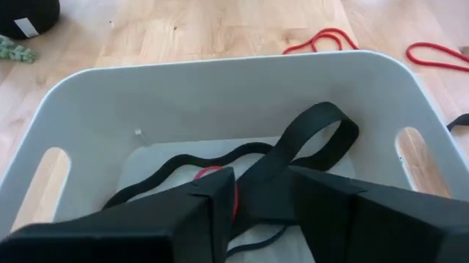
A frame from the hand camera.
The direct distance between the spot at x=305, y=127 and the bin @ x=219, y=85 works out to 60 mm.
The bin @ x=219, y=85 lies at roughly 148 mm from the camera.
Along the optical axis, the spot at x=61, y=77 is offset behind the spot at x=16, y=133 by 34 mm.
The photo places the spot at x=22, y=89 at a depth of 249 mm.
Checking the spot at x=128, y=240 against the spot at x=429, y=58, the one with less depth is the spot at x=128, y=240.
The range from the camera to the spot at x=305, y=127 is 149 mm.
